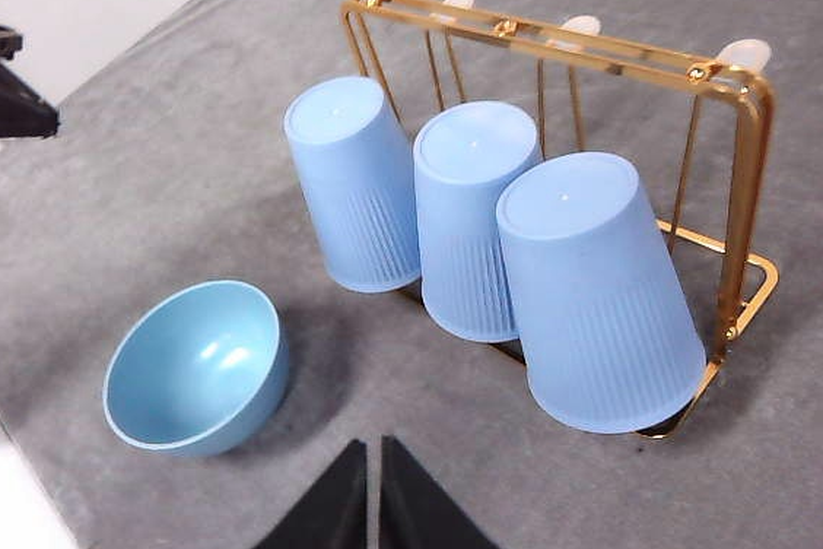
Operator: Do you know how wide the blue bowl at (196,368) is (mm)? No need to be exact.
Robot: Maybe 119 millimetres.
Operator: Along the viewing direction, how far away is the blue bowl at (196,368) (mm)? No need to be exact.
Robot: That's 452 millimetres.
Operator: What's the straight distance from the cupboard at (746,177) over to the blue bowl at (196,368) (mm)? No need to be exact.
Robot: 343 millimetres
